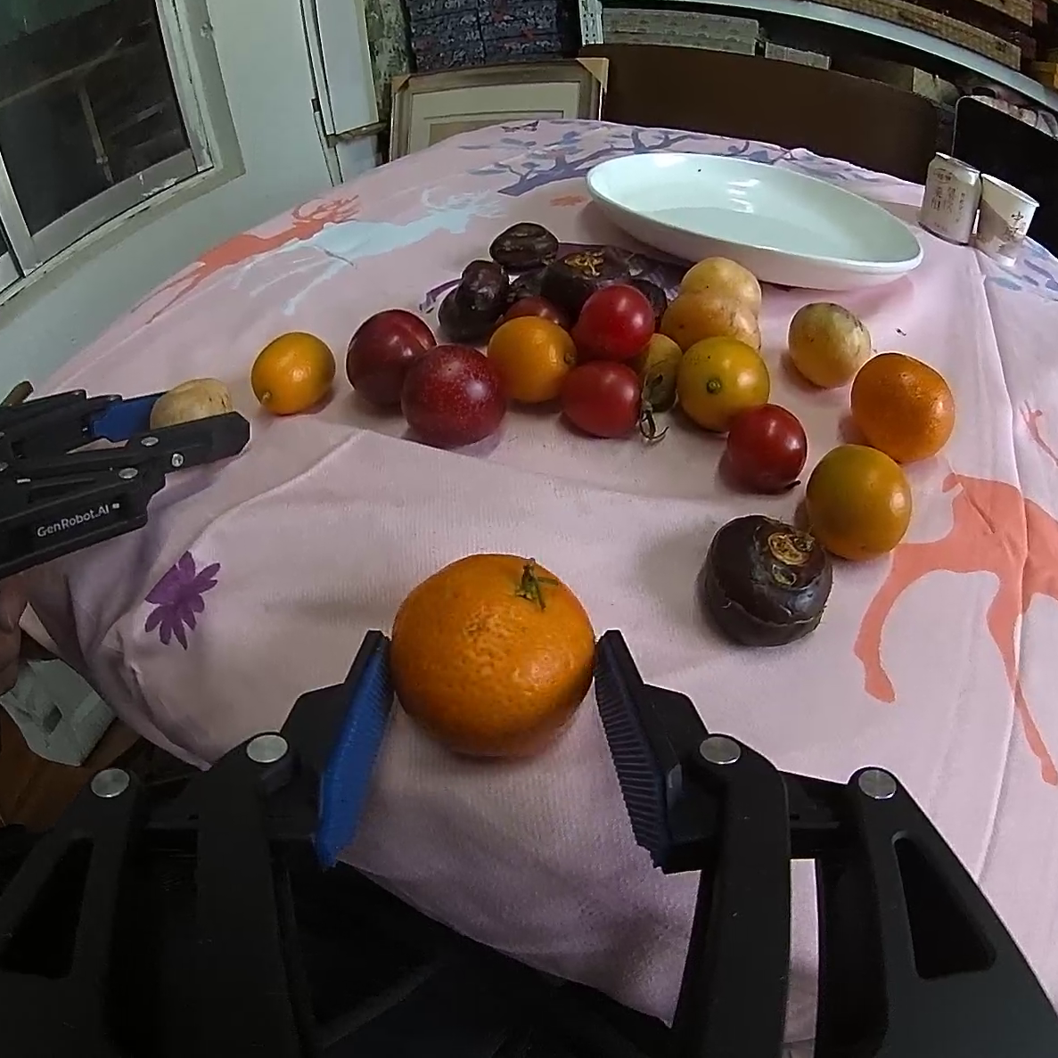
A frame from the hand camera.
If the dark fruit at pixel (766, 582) is pushed straight away from the large orange mandarin at pixel (494, 653), which way does the dark fruit at pixel (766, 582) slide in the image, right or left?
(A) right (B) left
Answer: (A) right
If the large orange mandarin at pixel (494, 653) and the dark fruit at pixel (766, 582) traded places, would the dark fruit at pixel (766, 582) end up to the left or right of the large orange mandarin at pixel (494, 653)?
(A) left (B) right
Answer: (A) left
